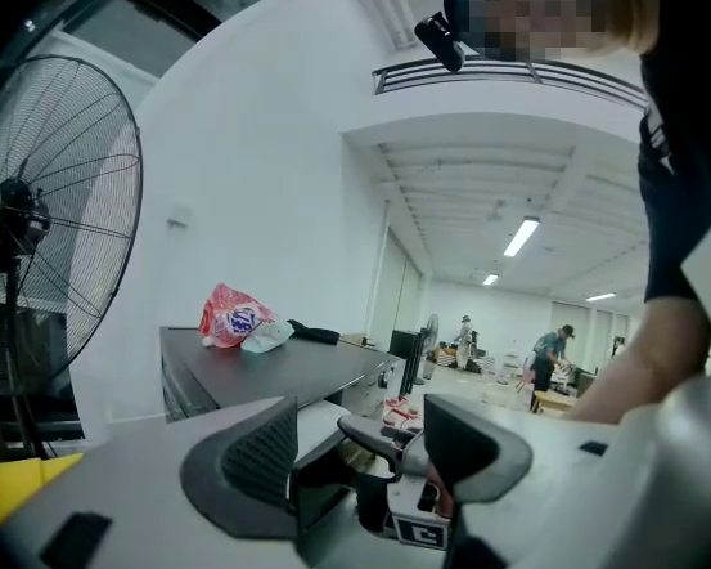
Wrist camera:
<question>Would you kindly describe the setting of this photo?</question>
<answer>The photo shows a large indoor room with white walls and a railed upper level.</answer>
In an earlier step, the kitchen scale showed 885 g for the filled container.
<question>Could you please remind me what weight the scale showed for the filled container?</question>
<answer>885 g</answer>
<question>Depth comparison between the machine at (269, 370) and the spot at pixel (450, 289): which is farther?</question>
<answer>the spot at pixel (450, 289)</answer>
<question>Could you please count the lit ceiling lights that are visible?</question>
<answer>There are three lit ceiling lights visible.</answer>
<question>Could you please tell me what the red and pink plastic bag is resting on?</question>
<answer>The red and pink plastic bag is resting on a dark tabletop.</answer>
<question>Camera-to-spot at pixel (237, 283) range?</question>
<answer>0.93 meters</answer>
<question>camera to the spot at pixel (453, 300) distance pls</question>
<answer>4.72 meters</answer>
